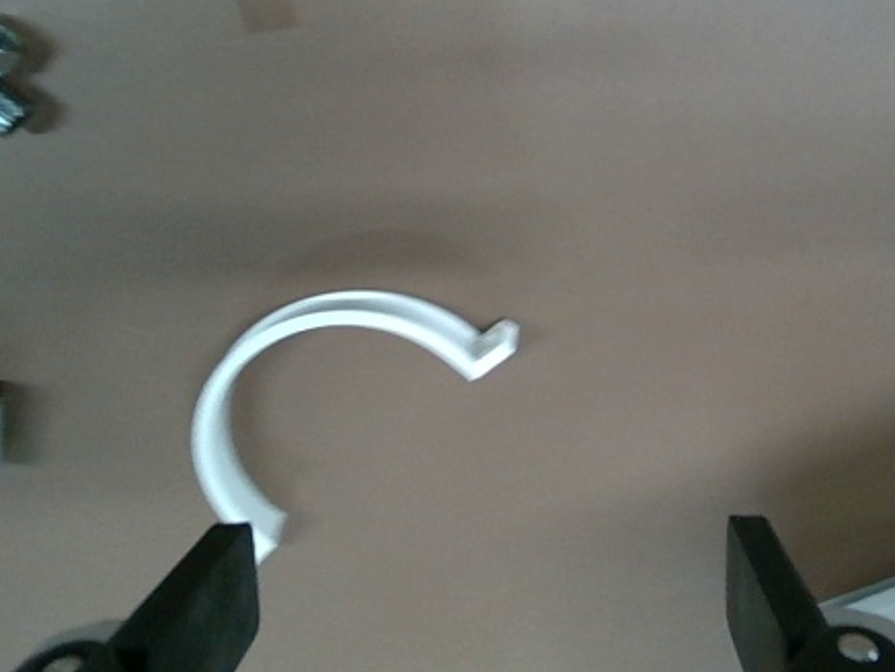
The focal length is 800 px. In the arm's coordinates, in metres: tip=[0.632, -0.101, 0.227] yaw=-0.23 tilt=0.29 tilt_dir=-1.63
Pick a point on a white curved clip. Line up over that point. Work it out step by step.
White curved clip: at (473, 352)
Going straight down, the gripper lands at: (496, 184)
Offset right in the picture: about -0.015 m
Offset up in the picture: about -0.081 m
Picture right, in the arm's axes = (cos(yaw), sin(yaw)) = (cos(-0.23), sin(-0.23)) = (0.974, -0.228)
Picture up, in the arm's axes = (-sin(yaw), cos(yaw)) = (0.228, 0.974)
Move = offset right * picture right + offset up * picture up = -0.015 * (0.974, -0.228) + (-0.081) * (0.228, 0.974) = (-0.033, -0.075) m
New position = tip + move = (0.632, -0.101) + (-0.033, -0.075) = (0.599, -0.176) m
Length of the move = sqrt((-0.033)^2 + (-0.075)^2) = 0.082 m
Lined up already (within 0.02 m)? 0.082 >= 0.02, so no
